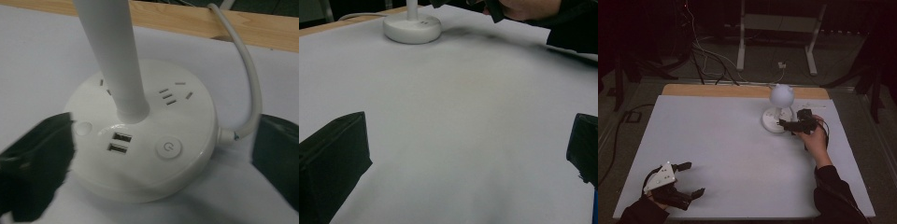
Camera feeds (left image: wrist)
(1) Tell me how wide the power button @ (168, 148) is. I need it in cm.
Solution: roughly 1.5 centimeters
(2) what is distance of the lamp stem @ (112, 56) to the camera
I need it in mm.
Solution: roughly 100 millimeters
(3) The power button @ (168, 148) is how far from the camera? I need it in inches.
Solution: roughly 5.0 inches
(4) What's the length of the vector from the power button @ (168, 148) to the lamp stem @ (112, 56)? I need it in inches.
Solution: roughly 2.6 inches
